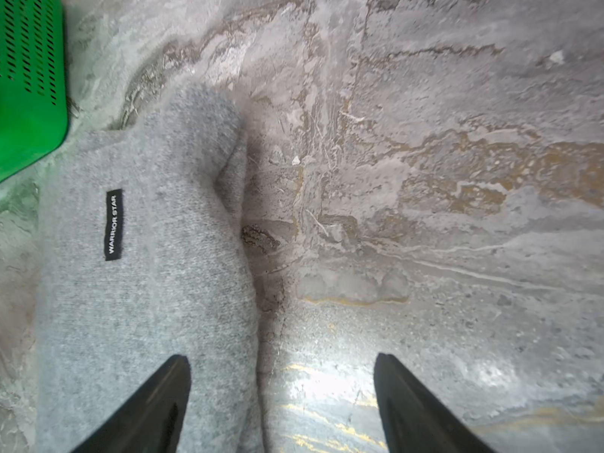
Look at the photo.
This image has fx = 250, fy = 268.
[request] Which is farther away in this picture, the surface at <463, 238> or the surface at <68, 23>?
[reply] surface at <68, 23>
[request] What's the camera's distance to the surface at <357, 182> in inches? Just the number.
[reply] 6.6
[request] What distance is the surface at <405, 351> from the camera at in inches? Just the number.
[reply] 5.9
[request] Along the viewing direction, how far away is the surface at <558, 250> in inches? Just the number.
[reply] 5.2
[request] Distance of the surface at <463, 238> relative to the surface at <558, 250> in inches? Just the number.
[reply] 1.5
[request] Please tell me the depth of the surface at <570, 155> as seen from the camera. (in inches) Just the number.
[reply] 5.2
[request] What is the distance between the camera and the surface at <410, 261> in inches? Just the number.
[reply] 6.0
